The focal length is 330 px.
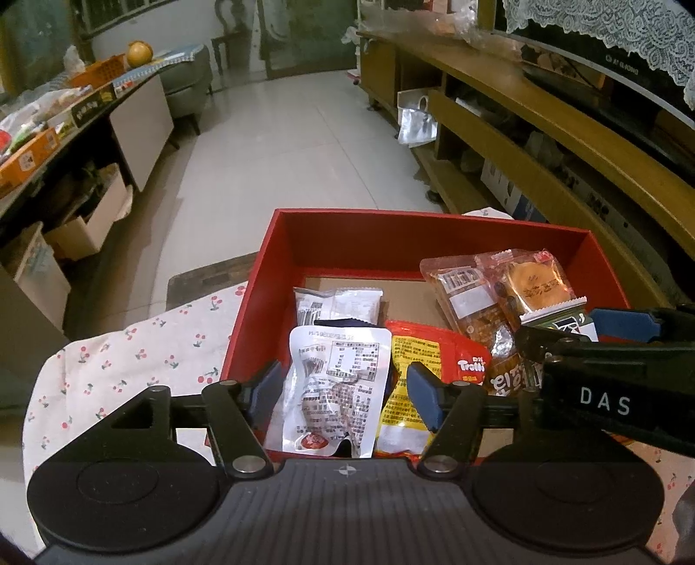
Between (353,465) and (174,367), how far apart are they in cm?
23.0

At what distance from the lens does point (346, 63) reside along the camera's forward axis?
6.532 feet

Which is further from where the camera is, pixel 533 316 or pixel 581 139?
pixel 581 139

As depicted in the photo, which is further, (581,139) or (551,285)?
(581,139)

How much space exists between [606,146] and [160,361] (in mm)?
521

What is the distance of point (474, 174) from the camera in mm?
682

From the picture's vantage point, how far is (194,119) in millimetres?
1226

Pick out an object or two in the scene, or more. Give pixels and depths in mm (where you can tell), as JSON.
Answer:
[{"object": "red box", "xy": [347, 234], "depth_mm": 263}, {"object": "orange packet", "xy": [513, 378], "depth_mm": 202}, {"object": "red-and-yellow packet", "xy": [434, 370]}]

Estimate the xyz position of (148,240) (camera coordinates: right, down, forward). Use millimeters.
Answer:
(-562, -150, 788)

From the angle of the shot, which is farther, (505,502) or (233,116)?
(233,116)

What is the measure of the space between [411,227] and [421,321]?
0.077 m

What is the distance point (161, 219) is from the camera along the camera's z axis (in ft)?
2.796

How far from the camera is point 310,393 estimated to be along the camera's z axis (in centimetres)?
18.2

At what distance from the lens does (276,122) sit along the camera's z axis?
1.285m

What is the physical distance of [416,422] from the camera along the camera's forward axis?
17.4cm

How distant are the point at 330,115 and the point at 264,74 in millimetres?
1294

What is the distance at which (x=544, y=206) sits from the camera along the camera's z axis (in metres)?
0.373

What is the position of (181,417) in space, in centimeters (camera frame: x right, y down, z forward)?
(-5.2, 3.9, 8.7)
